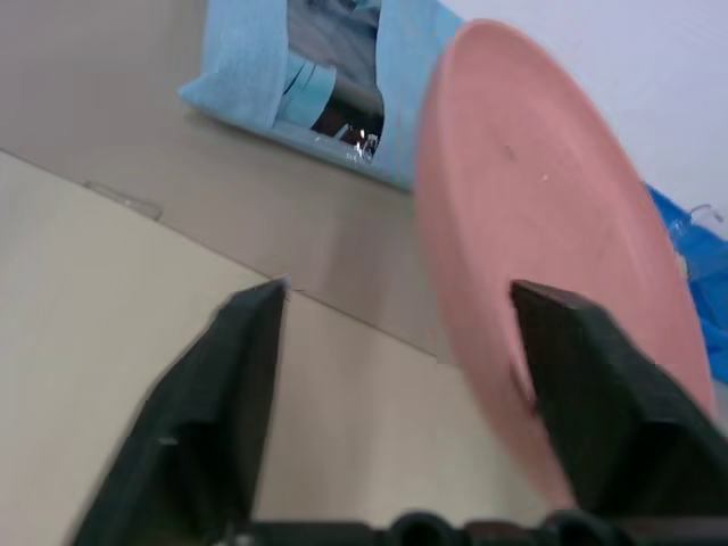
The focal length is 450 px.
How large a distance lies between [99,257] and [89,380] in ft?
0.20

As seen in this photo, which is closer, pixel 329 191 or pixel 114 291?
pixel 114 291

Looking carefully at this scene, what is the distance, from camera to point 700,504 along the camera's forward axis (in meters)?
0.06

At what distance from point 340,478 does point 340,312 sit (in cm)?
9.3

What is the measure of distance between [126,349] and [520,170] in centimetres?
18.6

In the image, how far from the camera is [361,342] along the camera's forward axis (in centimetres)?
26.0

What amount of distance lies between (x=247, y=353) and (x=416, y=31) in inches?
16.20

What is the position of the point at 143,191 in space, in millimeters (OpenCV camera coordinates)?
(-117, -45, 238)

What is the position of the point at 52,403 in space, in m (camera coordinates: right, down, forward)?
(-0.115, 0.047, 0.164)

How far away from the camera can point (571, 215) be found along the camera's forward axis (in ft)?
0.70

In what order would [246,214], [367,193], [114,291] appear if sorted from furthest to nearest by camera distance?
1. [367,193]
2. [246,214]
3. [114,291]

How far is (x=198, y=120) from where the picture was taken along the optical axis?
0.29 metres

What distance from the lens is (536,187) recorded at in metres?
0.20

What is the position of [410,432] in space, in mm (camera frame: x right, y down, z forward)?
(25, 85, 243)

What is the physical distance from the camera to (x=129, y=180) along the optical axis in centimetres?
23.6

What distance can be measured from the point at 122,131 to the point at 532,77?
0.720 ft

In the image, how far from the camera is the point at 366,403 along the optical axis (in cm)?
23.9

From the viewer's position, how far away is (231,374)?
2.58 inches

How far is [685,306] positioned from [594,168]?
81mm

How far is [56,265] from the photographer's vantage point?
0.631 ft

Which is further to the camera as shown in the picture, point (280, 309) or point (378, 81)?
point (378, 81)

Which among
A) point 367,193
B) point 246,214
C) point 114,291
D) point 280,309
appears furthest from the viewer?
point 367,193

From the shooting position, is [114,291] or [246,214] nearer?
[114,291]
